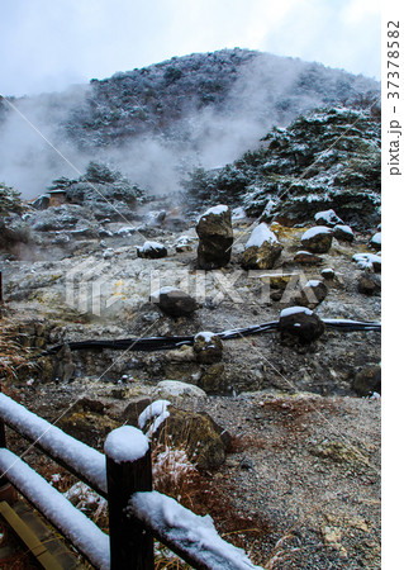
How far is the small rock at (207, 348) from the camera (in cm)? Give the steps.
Edge pixels: (207, 331), (207, 364)
True size ≈ 34.0 cm
Size in pixels = 364 − 331 = 33 px
Focal length ≈ 320 px
Distance from the camera = focal length × true size / size in pixels = 320 × 34.0 / 33 = 329.7 cm
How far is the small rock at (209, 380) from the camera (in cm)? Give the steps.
Edge pixels: (212, 364), (212, 394)
True size ≈ 29.1 cm
Size in pixels = 394 − 364 = 30 px
Distance from the camera = focal length × true size / size in pixels = 320 × 29.1 / 30 = 310.4 cm
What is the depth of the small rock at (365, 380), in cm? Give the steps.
Edge pixels: (367, 364), (367, 396)
True size ≈ 28.0 cm
Size in pixels = 396 − 364 = 32 px
Distance from the camera = focal length × true size / size in pixels = 320 × 28.0 / 32 = 280.0 cm
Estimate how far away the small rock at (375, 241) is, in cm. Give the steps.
Edge pixels: (378, 231), (378, 250)
True size ≈ 34.8 cm
Size in pixels = 250 − 231 = 19 px
Distance from the camera = focal length × true size / size in pixels = 320 × 34.8 / 19 = 586.1 cm
